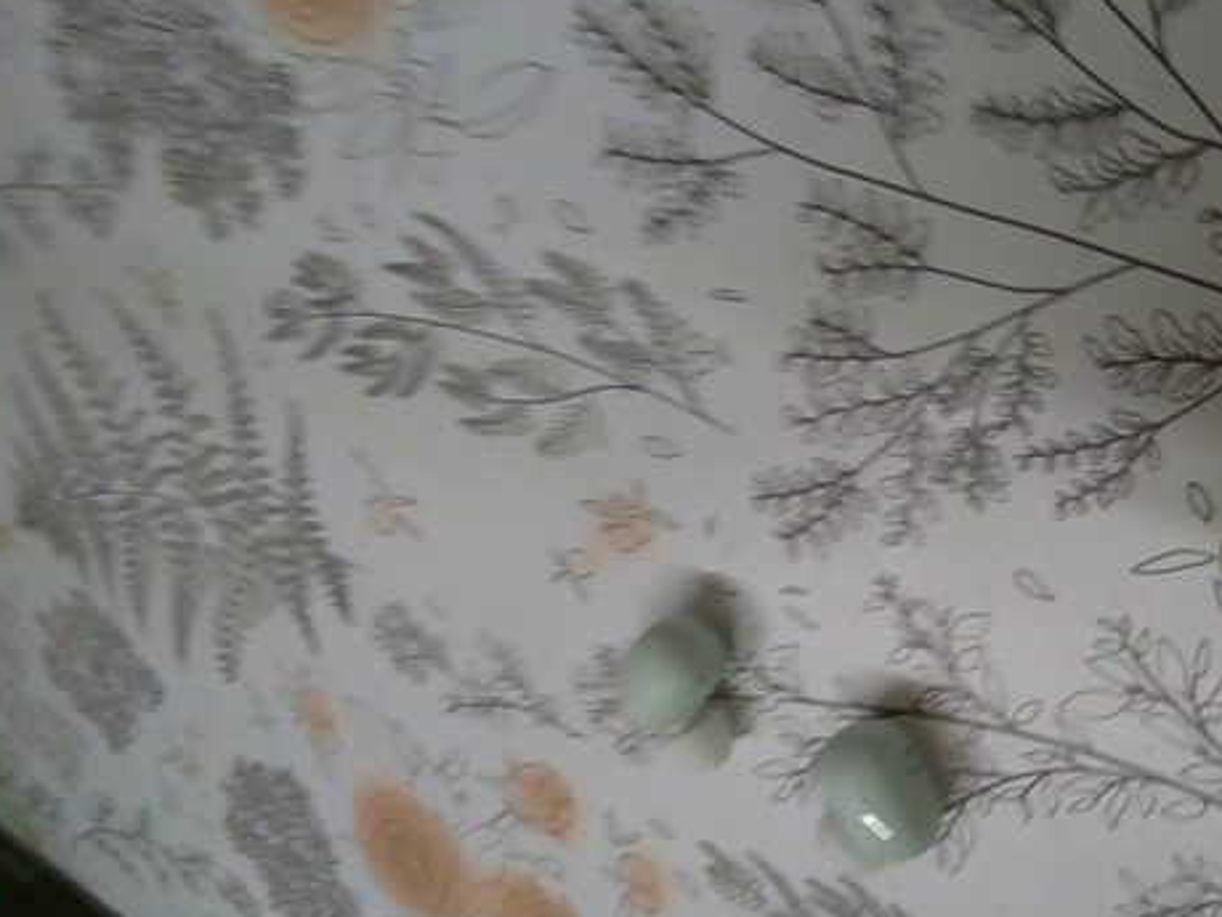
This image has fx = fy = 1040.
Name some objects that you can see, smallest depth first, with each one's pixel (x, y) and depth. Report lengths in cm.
1. green egg-shaped object: [883, 801], 14.8 cm
2. green egg-shaped object: [673, 671], 16.3 cm

